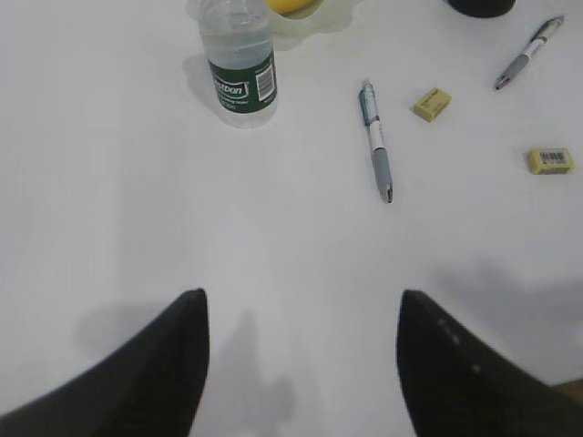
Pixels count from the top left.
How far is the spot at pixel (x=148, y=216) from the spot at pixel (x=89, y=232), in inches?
Just about 1.9in.
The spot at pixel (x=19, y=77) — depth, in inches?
It's about 18.9in away.
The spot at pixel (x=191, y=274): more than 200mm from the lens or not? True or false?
True
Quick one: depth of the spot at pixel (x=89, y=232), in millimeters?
378mm or so.
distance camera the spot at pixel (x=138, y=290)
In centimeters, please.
Roughly 34.9cm.
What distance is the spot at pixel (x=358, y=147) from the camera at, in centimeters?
It's 41.7cm away.
